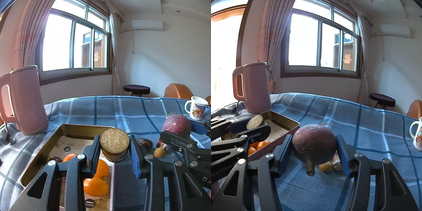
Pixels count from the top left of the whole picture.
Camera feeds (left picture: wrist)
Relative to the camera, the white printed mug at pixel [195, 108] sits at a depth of 0.321 m.
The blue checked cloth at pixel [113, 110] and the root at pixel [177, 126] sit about 0.304 m from each other.
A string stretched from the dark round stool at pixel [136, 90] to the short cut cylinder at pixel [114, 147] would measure 2.083 m.
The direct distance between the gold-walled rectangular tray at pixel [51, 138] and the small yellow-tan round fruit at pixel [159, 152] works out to 0.248 m.
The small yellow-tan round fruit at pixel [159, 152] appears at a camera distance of 0.180 m.
